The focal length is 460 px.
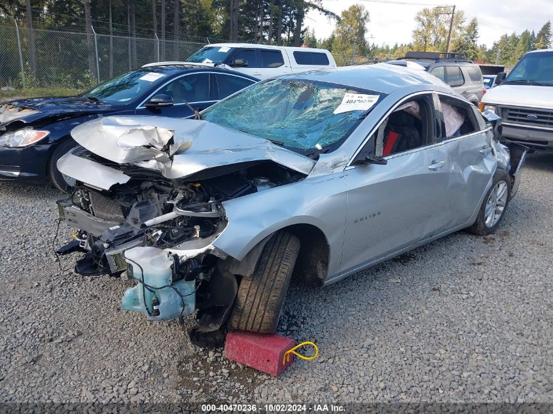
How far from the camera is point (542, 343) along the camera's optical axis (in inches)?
128

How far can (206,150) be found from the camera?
9.61ft

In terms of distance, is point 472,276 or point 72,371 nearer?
point 72,371

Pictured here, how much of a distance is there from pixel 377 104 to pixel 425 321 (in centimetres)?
171

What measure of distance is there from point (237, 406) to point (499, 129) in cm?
495

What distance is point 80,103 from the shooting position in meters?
6.08

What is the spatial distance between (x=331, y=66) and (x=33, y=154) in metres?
9.73

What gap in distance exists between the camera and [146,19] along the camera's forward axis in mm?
33000

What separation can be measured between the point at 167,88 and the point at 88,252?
12.3 ft

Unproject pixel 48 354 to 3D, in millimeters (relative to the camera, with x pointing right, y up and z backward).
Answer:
(-1427, -924, -2881)

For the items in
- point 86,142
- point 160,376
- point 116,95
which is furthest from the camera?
point 116,95

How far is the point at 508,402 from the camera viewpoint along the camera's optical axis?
106 inches

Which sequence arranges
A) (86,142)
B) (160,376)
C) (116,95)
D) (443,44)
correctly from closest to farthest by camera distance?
(160,376) < (86,142) < (116,95) < (443,44)

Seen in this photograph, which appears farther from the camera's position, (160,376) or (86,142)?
(86,142)

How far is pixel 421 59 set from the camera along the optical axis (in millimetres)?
12656

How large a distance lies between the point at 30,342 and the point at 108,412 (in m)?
0.90

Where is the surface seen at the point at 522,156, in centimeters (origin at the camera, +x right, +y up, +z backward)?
(309, 63, -579)

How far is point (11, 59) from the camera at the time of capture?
51.0 ft

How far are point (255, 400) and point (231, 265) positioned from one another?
77 centimetres

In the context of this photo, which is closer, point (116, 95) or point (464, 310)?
point (464, 310)

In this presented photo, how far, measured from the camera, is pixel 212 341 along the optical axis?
295 centimetres

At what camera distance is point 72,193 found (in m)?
3.52

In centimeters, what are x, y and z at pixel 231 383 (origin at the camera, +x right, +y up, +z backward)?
(-26, -104, -271)
